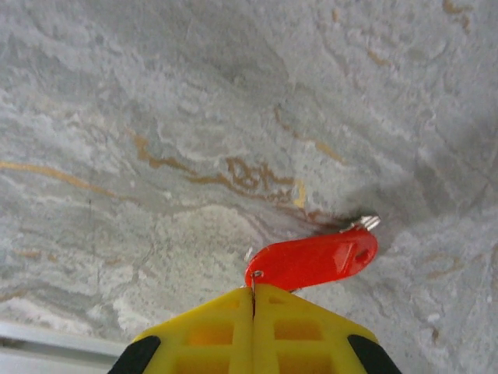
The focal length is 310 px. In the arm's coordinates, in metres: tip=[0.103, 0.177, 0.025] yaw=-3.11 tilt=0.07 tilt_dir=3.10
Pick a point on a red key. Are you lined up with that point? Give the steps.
Red key: at (311, 259)
Going straight down, the gripper lands at: (250, 272)
Offset right in the picture ≈ 0.020 m
Offset up in the picture ≈ 0.005 m
Picture right, in the arm's axes = (cos(yaw), sin(yaw)) = (cos(-3.11), sin(-3.11)) = (-1.000, -0.032)
Picture up, in the arm's axes = (-sin(yaw), cos(yaw)) = (0.032, -1.000)
Move = offset right × picture right + offset up × picture up = 0.020 × (-1.000, -0.032) + 0.005 × (0.032, -1.000) = (-0.020, -0.006) m
Target = tip + move = (0.103, 0.177) + (-0.020, -0.006) = (0.083, 0.171) m
Distance to move = √((-0.020)² + (-0.006)²) = 0.021 m
Lined up (within 0.02 m)? 0.021 ≥ 0.02, so no
